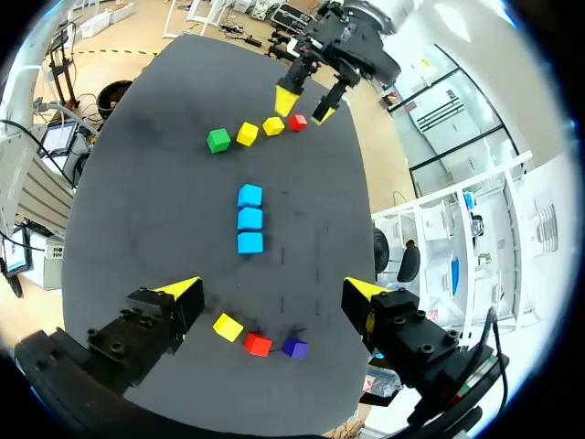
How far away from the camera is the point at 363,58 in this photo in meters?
0.15

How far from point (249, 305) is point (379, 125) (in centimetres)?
348.6

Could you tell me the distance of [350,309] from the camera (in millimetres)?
93

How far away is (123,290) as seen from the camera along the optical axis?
194 millimetres

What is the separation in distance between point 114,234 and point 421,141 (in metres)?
4.19

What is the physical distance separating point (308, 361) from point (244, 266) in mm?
248

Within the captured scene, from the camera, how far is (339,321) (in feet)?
1.21

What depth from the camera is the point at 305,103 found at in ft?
1.67

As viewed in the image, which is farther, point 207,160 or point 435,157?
point 435,157

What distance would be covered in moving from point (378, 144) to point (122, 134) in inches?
118.46

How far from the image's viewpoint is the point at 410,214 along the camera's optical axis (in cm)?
144.9

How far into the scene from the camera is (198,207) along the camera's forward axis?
0.948 ft

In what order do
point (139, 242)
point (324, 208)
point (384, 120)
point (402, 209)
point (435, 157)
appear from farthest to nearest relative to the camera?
point (384, 120) > point (435, 157) > point (402, 209) > point (324, 208) > point (139, 242)

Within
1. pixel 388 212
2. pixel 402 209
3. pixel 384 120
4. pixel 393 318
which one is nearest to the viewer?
pixel 393 318

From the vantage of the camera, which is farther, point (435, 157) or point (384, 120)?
point (384, 120)

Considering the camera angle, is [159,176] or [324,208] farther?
[324,208]

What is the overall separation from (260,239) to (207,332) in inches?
6.84

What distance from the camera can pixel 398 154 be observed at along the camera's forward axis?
113.29 inches

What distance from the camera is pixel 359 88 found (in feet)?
9.64

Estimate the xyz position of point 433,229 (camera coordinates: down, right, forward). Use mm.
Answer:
(129, 1188, 1122)

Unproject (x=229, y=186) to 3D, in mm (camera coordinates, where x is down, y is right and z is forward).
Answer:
(-45, -84, 326)

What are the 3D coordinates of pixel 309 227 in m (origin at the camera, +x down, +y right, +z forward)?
(0.031, 0.063, 0.391)

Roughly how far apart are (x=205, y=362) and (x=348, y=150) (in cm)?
63.4
